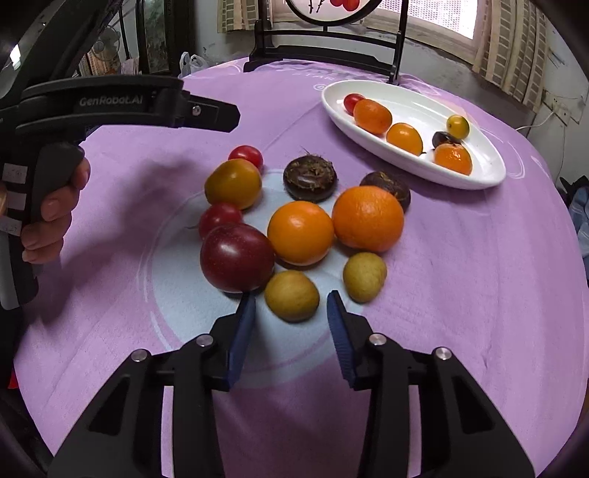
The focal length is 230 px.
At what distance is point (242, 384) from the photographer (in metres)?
0.098

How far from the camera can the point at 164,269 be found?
135mm

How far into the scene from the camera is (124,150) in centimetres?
23.2

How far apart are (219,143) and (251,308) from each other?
0.184m

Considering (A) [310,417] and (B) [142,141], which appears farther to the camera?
(B) [142,141]

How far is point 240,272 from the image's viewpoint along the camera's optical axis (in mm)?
104

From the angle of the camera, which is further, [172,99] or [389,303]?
[389,303]

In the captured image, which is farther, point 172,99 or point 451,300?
point 451,300

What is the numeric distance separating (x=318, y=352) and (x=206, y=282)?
77mm

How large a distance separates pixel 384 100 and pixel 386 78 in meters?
0.218

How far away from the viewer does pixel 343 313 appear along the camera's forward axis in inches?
3.79

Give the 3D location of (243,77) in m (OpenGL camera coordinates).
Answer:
(-0.098, 0.335, -0.369)

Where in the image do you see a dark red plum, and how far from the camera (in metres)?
(235,257), 0.104 metres

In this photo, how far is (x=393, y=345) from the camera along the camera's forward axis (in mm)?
71

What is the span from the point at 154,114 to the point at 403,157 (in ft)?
0.564

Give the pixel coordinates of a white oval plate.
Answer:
[489, 173]

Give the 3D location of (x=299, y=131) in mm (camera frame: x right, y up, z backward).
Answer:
(9, 118, -227)

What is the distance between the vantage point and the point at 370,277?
0.113m

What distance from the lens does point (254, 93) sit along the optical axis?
30.2 cm
